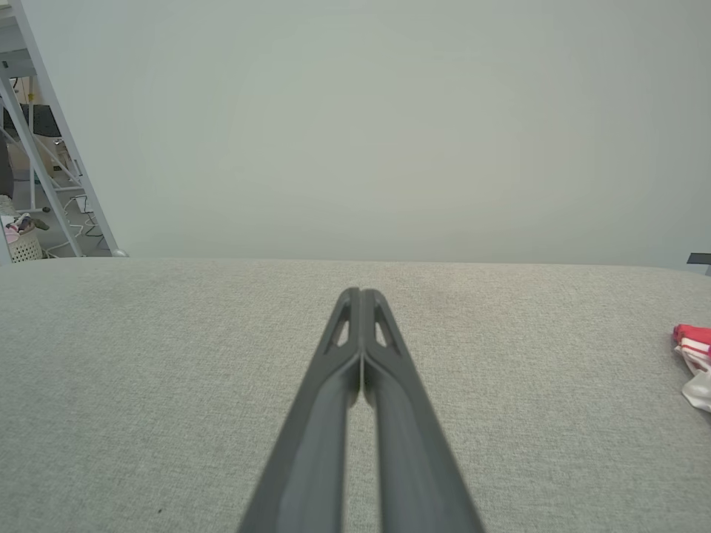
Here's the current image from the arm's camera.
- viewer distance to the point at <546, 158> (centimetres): 55.6
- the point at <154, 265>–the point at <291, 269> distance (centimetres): 19.9
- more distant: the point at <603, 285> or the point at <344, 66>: point at <344, 66>
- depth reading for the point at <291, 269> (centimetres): 46.2
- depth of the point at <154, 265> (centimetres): 49.5
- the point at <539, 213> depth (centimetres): 59.9
